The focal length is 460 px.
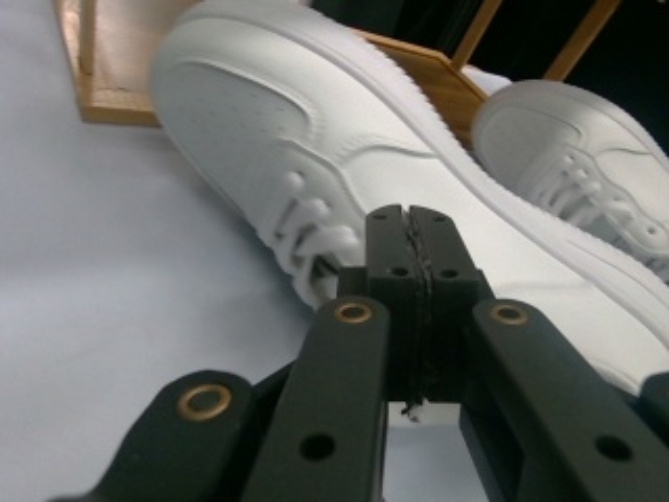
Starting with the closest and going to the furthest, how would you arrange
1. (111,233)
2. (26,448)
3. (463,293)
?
(463,293), (26,448), (111,233)

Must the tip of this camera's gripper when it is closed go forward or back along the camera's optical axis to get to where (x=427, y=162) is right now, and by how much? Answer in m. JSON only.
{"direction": "forward", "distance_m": 0.069}

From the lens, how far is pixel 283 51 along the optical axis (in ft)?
0.59

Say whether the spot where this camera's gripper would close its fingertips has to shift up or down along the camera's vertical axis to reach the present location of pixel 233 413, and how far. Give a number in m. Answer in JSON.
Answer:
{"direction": "down", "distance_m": 0.025}

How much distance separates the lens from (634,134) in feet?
1.06

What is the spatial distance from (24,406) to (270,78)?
0.463 feet

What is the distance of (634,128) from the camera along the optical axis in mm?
328

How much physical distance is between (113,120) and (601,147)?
329 mm

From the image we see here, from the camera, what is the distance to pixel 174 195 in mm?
249

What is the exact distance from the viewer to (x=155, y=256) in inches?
8.54

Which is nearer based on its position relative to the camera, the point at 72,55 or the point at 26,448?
the point at 26,448

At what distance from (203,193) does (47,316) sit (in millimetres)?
104

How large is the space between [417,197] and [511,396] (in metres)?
0.12

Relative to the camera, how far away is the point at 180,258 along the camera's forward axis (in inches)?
8.69

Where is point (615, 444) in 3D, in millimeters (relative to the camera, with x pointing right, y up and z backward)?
(32, -22, -49)

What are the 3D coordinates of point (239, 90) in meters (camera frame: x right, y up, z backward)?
(-0.037, 0.063, -0.182)

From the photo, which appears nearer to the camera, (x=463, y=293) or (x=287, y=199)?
(x=463, y=293)

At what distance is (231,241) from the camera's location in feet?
0.79

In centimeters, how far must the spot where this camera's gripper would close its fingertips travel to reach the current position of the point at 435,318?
2.8

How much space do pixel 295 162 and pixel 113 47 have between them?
0.22 metres

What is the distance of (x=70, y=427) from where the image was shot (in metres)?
0.16

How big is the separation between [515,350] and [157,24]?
1.302 ft

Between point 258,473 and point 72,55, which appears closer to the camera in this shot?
point 258,473

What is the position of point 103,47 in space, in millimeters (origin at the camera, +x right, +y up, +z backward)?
(-152, 135, -314)

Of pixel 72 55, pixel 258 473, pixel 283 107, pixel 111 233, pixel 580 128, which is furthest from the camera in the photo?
pixel 580 128

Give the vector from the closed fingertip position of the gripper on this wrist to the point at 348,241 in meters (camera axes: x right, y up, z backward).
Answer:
(-0.009, -0.001, -0.059)

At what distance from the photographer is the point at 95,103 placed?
10.43 inches
